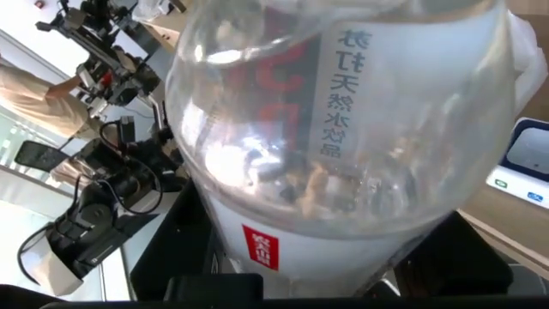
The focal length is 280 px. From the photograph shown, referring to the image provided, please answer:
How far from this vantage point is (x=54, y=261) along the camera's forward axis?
517 mm

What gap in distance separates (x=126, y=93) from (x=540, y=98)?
1639 mm

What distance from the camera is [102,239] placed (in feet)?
1.769

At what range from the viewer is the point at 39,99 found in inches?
78.42

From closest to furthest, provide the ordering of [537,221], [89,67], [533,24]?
1. [537,221]
2. [533,24]
3. [89,67]

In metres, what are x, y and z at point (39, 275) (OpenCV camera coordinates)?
(-0.438, 0.229, 0.519)

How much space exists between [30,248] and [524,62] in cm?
94.2

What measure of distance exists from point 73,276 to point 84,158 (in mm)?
245

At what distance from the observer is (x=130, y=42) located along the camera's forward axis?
3.928 meters

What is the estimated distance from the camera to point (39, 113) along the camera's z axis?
6.661ft

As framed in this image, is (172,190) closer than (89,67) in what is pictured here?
Yes

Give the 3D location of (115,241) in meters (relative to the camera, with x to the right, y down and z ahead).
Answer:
(-0.313, 0.174, 0.550)

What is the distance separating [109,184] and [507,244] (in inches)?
26.70

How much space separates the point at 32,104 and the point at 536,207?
106.27 inches

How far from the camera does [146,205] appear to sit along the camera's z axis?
0.540 metres

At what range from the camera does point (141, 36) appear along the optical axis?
12.735 feet

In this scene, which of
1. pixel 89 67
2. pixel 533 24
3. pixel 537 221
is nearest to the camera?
pixel 537 221

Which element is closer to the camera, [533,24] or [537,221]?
[537,221]

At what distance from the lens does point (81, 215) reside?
0.506 m

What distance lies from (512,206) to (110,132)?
0.715m

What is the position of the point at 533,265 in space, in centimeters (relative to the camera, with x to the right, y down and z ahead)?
(38.8, 16.7, 41.6)

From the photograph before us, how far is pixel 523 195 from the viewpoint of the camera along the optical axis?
17.55 inches

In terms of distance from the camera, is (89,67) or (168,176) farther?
(89,67)
